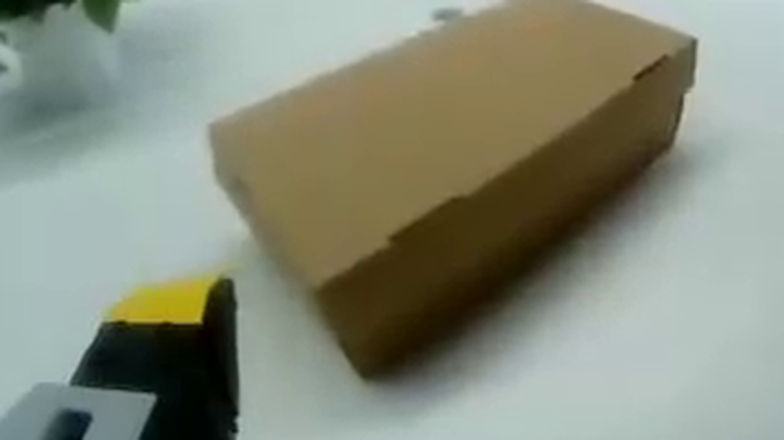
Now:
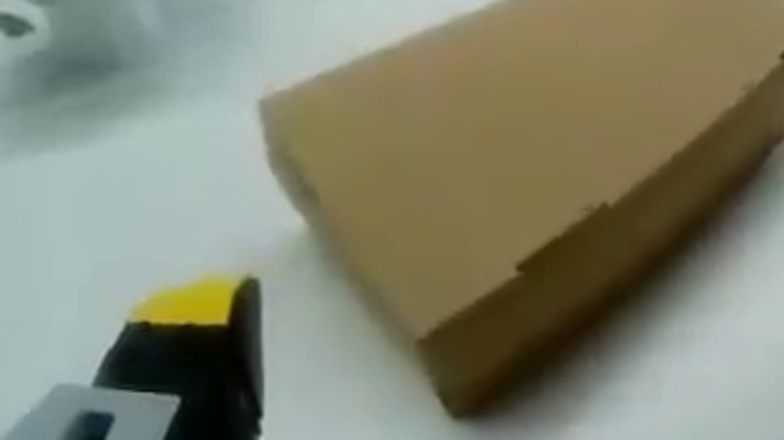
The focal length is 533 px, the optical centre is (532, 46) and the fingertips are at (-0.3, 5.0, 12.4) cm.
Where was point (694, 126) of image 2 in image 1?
[545, 136]
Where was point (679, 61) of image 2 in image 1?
[544, 84]
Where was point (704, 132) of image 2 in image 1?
[554, 140]
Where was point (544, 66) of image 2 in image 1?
[433, 92]
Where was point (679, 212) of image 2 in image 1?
[551, 208]
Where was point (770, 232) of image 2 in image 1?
[647, 229]
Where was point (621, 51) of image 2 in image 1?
[498, 78]
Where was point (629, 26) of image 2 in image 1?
[508, 58]
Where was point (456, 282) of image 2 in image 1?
[347, 251]
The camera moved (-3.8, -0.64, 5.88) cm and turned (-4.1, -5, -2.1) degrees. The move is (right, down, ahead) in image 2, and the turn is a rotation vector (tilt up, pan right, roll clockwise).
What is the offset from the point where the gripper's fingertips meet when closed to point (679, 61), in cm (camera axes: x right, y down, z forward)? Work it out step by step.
In image 1: (544, 84)
Lens distortion: small
With the camera's turn undone = (544, 84) rotated by (4.1, 5, 2.1) degrees = (590, 47)
Parallax in x = 590 - 679 = -89 px
Pixels from centre = 590 - 532 = 58 px
Depth = (focal length · move right - pixels from centre · move ahead) / parallax = (533 · (-3.8) - 58 · 5.88) / (-89) = (-2025.4 - 341.04) / (-89) = -2366.44 / (-89) = 26.6 cm
Right of the camera ≈ 7.6 cm
Down from the camera ≈ 0.8 cm
From the fingertips = (right, down, depth) - fingertips = (7.6, 0.8, 26.6) - (-0.3, 5.0, 12.4) = (7.9, -4.2, 14.2) cm
Between the fingers? no
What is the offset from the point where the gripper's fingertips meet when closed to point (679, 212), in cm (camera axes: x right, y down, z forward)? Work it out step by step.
In image 1: (551, 208)
Lens distortion: too large to triangulate
Depth ≈ 24.1 cm
Right of the camera ≈ 7.1 cm
Down from the camera ≈ 8.0 cm
From the fingertips = (right, down, depth) - fingertips = (7.1, 8.0, 24.1) - (-0.3, 5.0, 12.4) = (7.4, 3.0, 11.7) cm
Between the fingers? no
